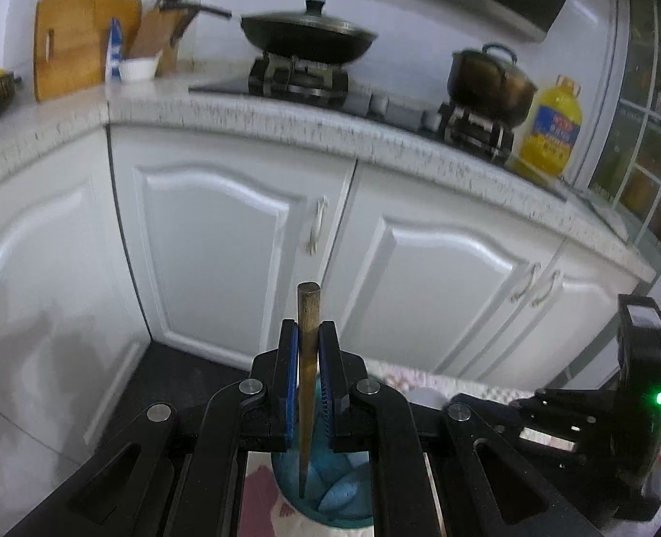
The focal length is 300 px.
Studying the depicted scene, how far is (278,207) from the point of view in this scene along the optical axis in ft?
1.53

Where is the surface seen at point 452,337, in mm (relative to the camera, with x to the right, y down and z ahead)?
(287, 162, 640)

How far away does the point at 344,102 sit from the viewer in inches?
19.91

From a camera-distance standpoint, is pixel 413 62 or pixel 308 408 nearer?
pixel 308 408

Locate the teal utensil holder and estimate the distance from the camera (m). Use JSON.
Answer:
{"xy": [339, 484], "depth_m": 0.176}

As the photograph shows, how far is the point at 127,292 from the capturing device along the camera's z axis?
1.967 ft

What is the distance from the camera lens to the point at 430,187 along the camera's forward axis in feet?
1.39

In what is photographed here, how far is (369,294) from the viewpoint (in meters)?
0.57

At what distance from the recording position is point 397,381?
0.38 meters

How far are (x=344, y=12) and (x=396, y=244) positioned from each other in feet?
2.45

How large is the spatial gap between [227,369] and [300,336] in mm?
788

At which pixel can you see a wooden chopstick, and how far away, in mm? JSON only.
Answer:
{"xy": [309, 379], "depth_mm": 118}

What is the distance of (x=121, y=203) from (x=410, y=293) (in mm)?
607

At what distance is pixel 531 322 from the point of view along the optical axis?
0.60 m

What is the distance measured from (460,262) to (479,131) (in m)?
0.35

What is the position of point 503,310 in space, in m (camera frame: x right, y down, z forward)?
(0.388, 0.095, 0.577)

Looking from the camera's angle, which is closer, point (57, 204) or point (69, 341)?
point (57, 204)

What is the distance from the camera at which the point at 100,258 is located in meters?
0.47

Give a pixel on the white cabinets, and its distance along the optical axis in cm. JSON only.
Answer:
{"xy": [224, 254], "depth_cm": 53.9}

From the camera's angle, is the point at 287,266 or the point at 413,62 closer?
the point at 287,266
